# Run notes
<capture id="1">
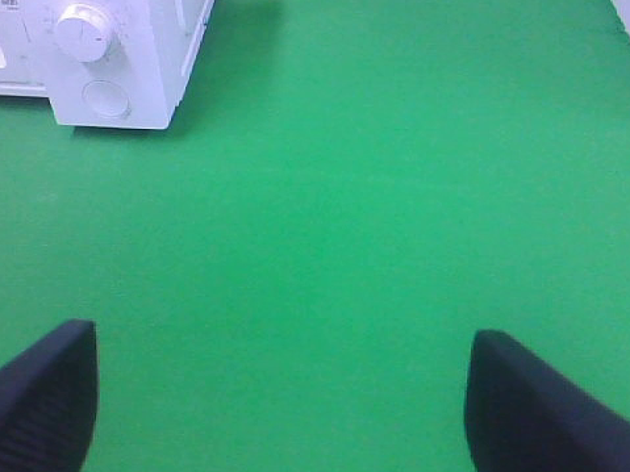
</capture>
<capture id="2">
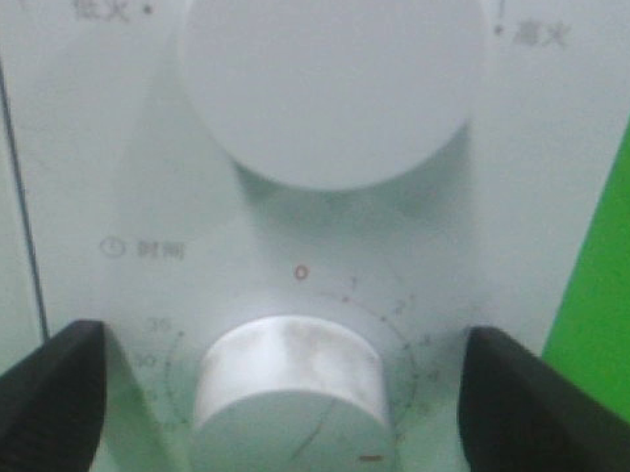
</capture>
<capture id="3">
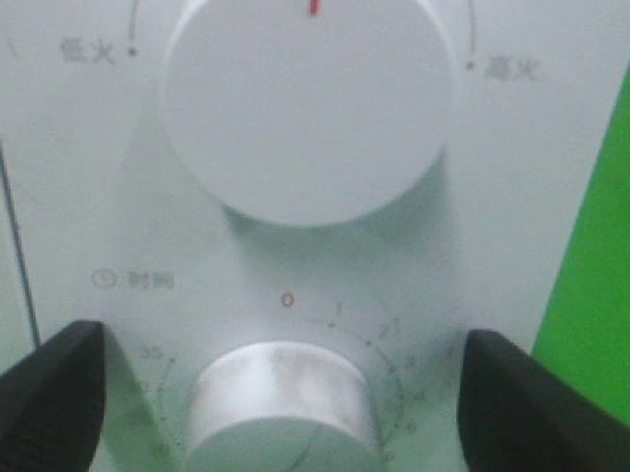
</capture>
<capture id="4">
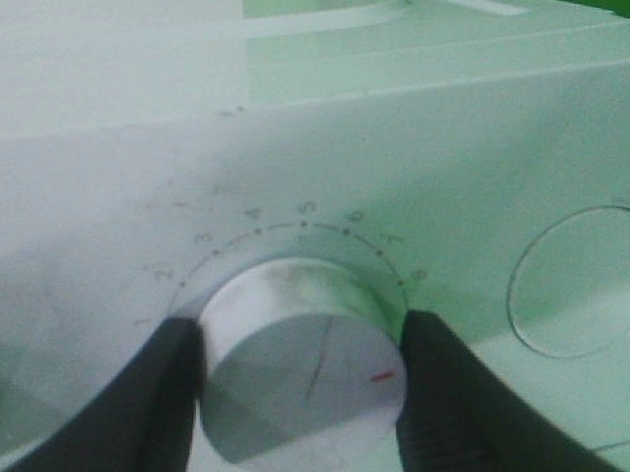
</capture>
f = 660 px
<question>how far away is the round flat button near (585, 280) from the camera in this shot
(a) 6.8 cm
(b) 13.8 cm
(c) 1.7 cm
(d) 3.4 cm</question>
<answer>(b) 13.8 cm</answer>
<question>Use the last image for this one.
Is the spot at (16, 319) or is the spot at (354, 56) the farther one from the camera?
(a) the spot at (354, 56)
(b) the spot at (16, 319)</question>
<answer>(a) the spot at (354, 56)</answer>
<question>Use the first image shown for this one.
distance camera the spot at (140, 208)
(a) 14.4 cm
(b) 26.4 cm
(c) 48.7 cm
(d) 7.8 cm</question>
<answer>(c) 48.7 cm</answer>
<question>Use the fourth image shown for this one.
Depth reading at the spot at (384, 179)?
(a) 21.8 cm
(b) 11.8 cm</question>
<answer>(b) 11.8 cm</answer>
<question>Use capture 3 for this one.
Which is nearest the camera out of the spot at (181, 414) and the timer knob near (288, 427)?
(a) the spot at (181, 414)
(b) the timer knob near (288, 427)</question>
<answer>(b) the timer knob near (288, 427)</answer>
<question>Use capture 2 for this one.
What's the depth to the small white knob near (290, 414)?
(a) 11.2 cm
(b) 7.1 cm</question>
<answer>(a) 11.2 cm</answer>
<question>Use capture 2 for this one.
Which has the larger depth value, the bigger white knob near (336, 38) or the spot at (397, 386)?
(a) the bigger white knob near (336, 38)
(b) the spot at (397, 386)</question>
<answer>(b) the spot at (397, 386)</answer>
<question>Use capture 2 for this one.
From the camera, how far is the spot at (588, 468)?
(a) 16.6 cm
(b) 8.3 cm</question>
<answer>(b) 8.3 cm</answer>
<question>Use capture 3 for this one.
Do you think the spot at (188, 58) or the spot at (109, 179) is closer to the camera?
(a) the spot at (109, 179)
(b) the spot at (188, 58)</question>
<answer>(b) the spot at (188, 58)</answer>
